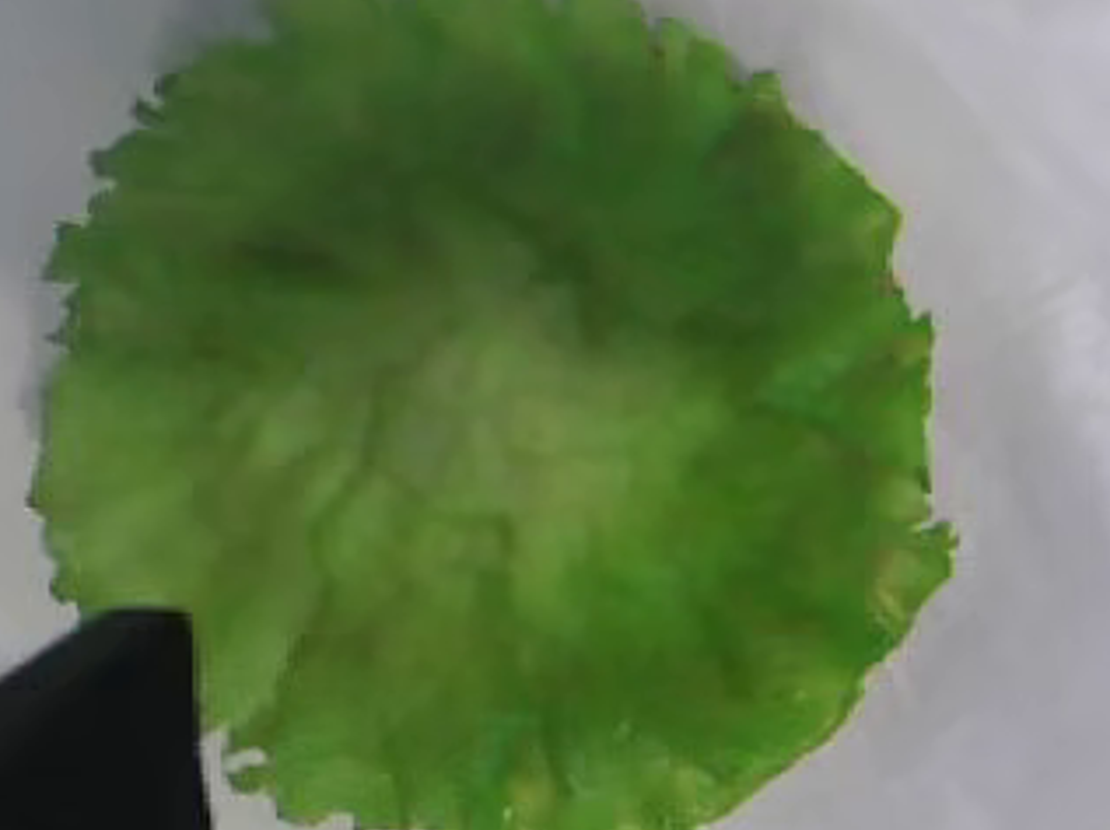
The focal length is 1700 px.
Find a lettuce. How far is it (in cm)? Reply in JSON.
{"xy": [491, 376], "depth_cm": 21.8}
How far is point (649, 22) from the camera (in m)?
0.225
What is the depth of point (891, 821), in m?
0.243
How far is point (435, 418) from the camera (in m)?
0.220
